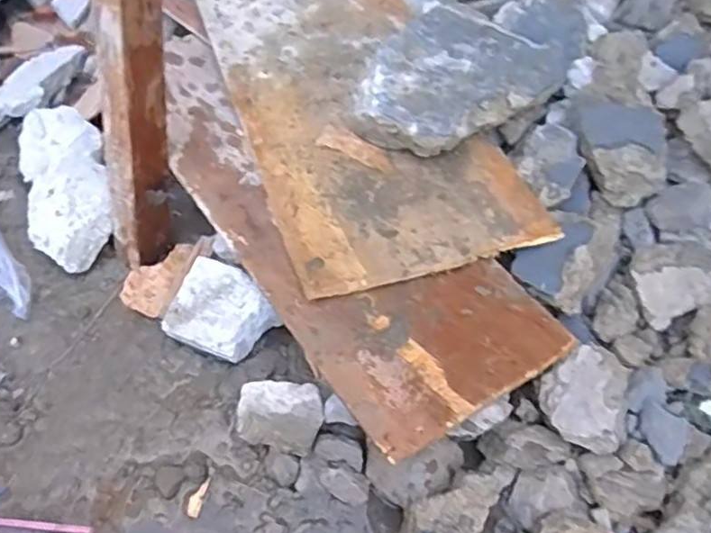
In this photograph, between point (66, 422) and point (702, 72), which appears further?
point (702, 72)

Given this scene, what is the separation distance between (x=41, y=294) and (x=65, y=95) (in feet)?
1.395

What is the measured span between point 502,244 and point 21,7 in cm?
104.4

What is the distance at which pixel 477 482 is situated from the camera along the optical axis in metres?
0.612

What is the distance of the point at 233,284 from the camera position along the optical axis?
721mm

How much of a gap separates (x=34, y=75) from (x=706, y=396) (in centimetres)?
105.3

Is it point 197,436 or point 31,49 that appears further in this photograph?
point 31,49

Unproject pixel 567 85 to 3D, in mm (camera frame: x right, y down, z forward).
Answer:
(272, -234, 870)

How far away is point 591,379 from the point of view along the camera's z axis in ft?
2.161

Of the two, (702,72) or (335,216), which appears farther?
(702,72)

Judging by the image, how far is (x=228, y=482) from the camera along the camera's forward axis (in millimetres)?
642

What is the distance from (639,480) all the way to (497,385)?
17.0cm

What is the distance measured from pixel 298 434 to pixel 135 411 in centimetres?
19.7

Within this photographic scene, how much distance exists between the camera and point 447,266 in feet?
2.312

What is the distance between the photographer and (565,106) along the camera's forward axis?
2.861 ft

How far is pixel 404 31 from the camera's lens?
83.5 cm

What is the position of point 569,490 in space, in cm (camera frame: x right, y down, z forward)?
(20.8, 22.0, 63.9)

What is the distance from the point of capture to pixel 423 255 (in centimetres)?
71.3

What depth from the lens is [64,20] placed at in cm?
119.6

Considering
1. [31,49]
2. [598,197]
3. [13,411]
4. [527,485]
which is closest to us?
[527,485]

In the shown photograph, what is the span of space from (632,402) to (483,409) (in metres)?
0.169

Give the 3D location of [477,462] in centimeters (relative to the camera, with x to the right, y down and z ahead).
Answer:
(12.4, 20.3, 66.7)

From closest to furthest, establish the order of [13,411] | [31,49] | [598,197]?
[13,411]
[598,197]
[31,49]
